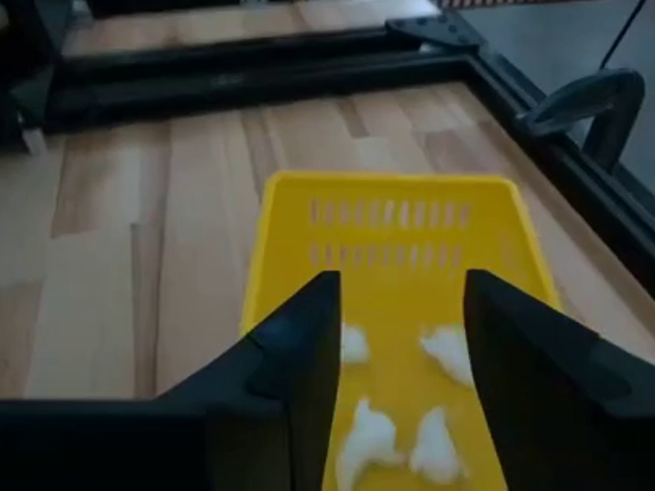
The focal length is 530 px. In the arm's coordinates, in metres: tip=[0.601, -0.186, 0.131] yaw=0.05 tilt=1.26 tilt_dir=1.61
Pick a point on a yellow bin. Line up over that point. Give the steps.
Yellow bin: at (386, 255)
Where the gripper would land: below the picture
Offset right in the picture ≈ 0.011 m
Offset up in the picture ≈ 0.114 m
Picture right, in the arm's axes = (cos(yaw), sin(yaw)) = (cos(0.05), sin(0.05)) = (0.999, 0.050)
Picture up, in the arm's axes = (-sin(yaw), cos(yaw)) = (-0.050, 0.999)
Move = offset right × picture right + offset up × picture up = 0.011 × (0.999, 0.050) + 0.114 × (-0.050, 0.999) = (0.005, 0.114) m
Target = tip + move = (0.601, -0.186) + (0.005, 0.114) = (0.606, -0.072) m
Length of the move = √(0.005² + 0.114²) = 0.114 m
Lined up already (within 0.02 m)? 0.114 ≥ 0.02, so no
